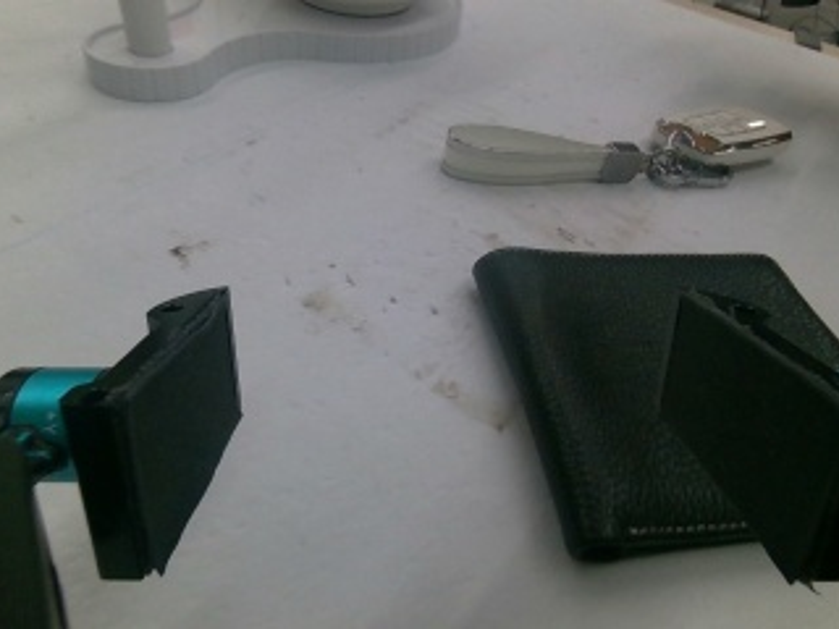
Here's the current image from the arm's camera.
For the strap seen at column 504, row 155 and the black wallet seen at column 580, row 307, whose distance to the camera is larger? strap
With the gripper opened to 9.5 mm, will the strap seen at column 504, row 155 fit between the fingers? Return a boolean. false
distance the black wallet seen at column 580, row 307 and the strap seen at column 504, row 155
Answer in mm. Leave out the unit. 88
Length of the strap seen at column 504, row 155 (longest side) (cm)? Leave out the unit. 8.8
